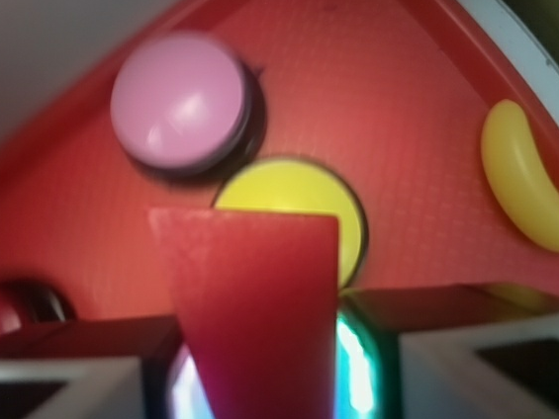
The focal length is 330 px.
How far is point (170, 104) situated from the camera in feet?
0.544

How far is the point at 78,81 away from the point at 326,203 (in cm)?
17.2

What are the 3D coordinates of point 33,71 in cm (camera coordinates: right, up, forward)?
(-15.1, 8.6, 18.7)

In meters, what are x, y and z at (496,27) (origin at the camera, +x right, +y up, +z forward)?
(0.130, 0.110, 0.188)

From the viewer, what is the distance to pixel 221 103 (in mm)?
165

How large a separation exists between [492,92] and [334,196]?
0.113m

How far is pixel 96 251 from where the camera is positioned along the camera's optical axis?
0.196m

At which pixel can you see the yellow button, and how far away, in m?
(291, 194), 0.154 m

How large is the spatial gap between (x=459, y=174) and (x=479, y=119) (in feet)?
0.112

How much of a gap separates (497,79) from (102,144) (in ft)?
0.765

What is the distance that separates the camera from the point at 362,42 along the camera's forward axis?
0.621ft

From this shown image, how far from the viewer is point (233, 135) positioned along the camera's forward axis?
0.169 metres

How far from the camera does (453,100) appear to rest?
0.603ft

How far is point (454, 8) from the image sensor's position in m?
0.175

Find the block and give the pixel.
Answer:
[257,316]

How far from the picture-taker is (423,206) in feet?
0.594

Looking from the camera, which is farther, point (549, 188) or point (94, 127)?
point (94, 127)

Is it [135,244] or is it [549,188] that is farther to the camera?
[135,244]
